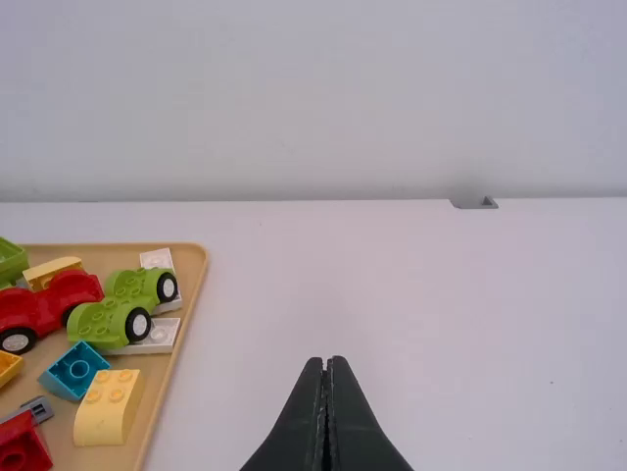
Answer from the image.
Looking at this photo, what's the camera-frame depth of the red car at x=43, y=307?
approximately 34.0 centimeters
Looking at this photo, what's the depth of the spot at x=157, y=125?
approximately 52.7 centimeters
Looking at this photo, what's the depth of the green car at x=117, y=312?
approximately 30.8 centimeters
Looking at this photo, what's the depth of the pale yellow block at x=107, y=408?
approximately 26.2 centimeters
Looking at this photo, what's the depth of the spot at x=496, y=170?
approximately 58.4 centimeters
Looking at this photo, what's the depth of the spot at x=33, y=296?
approximately 34.7 centimeters
